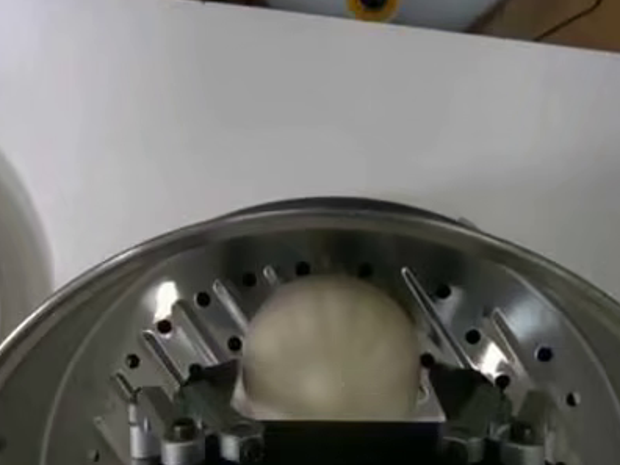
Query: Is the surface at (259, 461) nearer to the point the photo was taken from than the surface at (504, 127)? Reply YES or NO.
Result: YES
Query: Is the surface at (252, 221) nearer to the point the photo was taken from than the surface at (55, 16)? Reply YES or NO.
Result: YES
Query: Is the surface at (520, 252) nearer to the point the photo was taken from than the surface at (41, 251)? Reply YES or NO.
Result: YES
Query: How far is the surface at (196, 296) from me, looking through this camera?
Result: 23.1 centimetres
